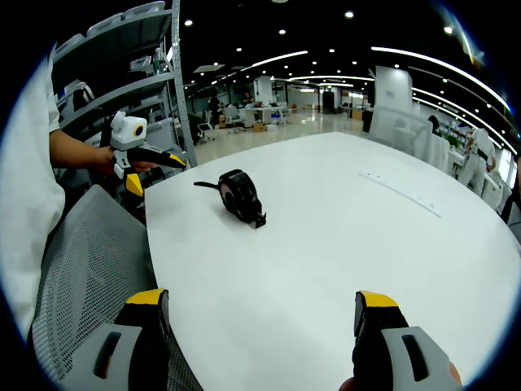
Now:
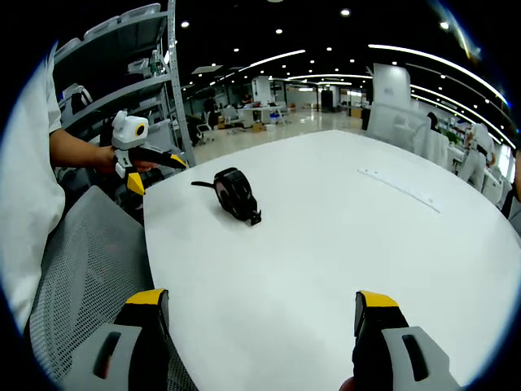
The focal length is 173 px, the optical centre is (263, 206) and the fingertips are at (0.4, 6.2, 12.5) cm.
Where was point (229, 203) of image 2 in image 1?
[233, 205]
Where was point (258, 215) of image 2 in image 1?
[263, 218]
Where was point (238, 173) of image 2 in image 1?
[244, 175]
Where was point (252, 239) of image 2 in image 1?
[255, 240]
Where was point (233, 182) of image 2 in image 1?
[238, 185]
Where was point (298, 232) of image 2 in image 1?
[302, 235]
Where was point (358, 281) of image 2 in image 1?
[358, 282]
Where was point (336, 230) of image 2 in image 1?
[339, 234]
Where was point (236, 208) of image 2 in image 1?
[241, 211]
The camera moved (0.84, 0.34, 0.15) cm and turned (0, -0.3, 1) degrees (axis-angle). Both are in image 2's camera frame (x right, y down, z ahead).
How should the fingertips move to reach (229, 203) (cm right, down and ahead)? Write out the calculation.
Same point in image 1: (233, 205)
Lens distortion: small
Without the rotation = (233, 205) rotated by (0, 0.3, -1) degrees = (234, 206)
Disparity in x = 234 - 229 = 5 px, too small to triangulate
Depth by eye ≈ 32.2 cm
Right of the camera = (x - centre x) × depth / focal length = (229 - 263) × 32.2 / 173 = -6.3 cm
Down from the camera = (y - centre y) × depth / focal length = (203 - 206) × 32.2 / 173 = -0.6 cm
Offset = (right, down, depth) - fingertips = (-6.3, -0.6, 32.2) - (0.4, 6.2, 12.5) = (-6.7, -6.8, 19.7) cm
Between the fingers? no
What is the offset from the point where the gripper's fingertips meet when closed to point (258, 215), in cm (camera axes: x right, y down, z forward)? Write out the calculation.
Same point in image 1: (263, 218)
Lens distortion: small
Without the rotation = (263, 218) rotated by (0, 0.3, -1) degrees = (264, 218)
Disparity in x = 264 - 258 = 6 px, too small to triangulate
Depth by eye ≈ 31.3 cm
Right of the camera = (x - centre x) × depth / focal length = (258 - 263) × 31.3 / 173 = -0.9 cm
Down from the camera = (y - centre y) × depth / focal length = (215 - 206) × 31.3 / 173 = 1.6 cm
Offset = (right, down, depth) - fingertips = (-0.9, 1.6, 31.3) - (0.4, 6.2, 12.5) = (-1.3, -4.6, 18.8) cm
Between the fingers? no
